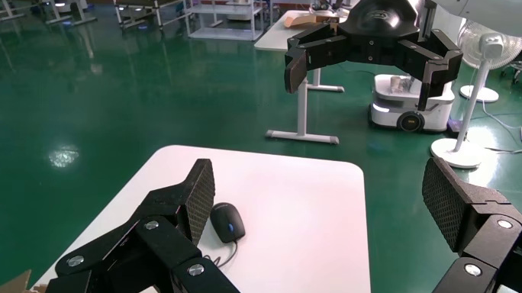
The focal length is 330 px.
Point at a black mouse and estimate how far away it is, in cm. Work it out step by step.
Position in the image: (223, 216)
Endpoints: (217, 203), (235, 239)
Size in the image = sqrt((235 - 217)**2 + (239 - 203)**2) = 40 px
Actual size ~ 7.7 cm
Depth = focal length * actual size / size in the image = 330 * 7.7 / 40 = 63.5 cm
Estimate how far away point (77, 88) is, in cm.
289.3
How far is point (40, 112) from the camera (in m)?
2.53
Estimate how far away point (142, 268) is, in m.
0.10
